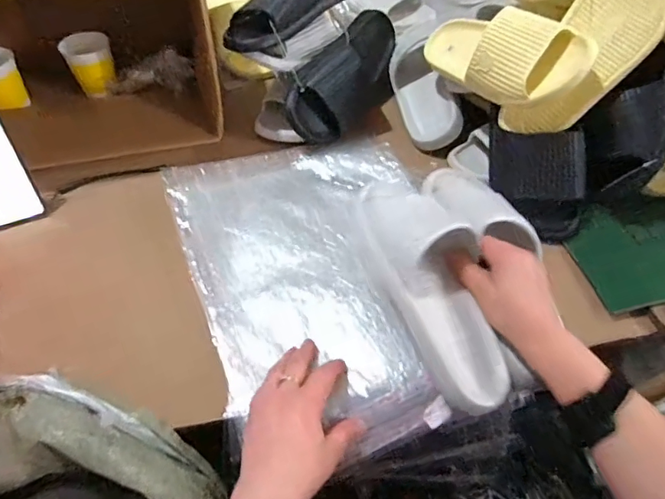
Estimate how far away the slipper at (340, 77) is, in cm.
74.5
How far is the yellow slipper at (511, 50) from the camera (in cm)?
62.4
